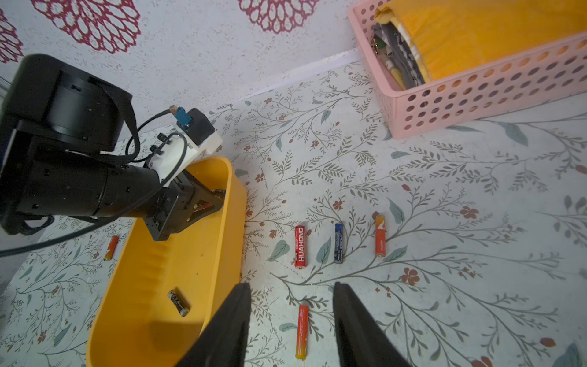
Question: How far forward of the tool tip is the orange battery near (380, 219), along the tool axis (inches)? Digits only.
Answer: 5

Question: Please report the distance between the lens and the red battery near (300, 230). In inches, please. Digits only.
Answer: 10

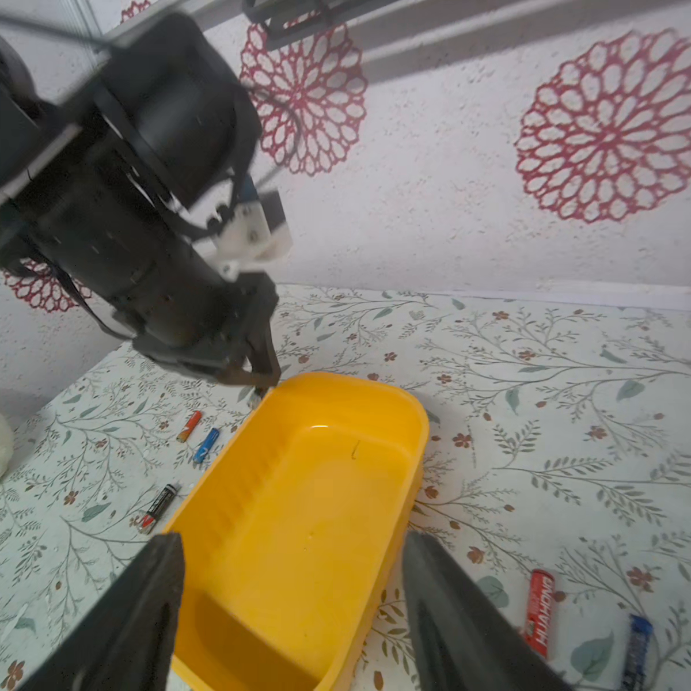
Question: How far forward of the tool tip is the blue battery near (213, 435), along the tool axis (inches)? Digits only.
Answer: 12

